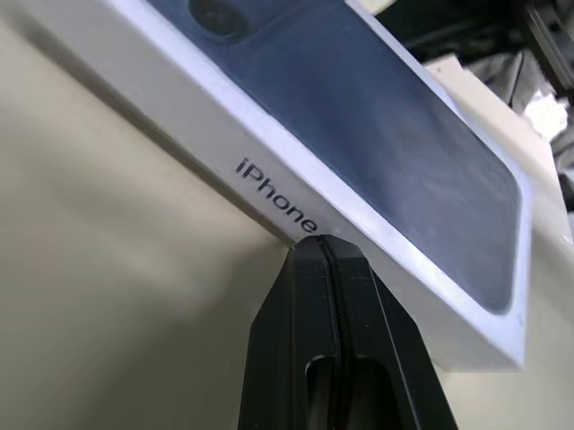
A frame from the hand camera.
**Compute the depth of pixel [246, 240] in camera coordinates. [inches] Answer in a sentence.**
From the viewpoint of this photo, pixel [246, 240] is 4.0 inches away.

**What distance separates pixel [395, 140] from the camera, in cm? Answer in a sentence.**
From where the picture was taken, pixel [395, 140] is about 11.4 centimetres away.

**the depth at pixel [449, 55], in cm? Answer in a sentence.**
The camera is separated from pixel [449, 55] by 17.2 centimetres.

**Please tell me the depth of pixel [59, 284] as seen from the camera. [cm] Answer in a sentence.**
From the lens, pixel [59, 284] is about 7.5 centimetres away.

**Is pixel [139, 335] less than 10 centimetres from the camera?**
Yes

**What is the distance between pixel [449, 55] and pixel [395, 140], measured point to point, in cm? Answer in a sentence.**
The estimated distance from pixel [395, 140] to pixel [449, 55] is 9.1 centimetres.

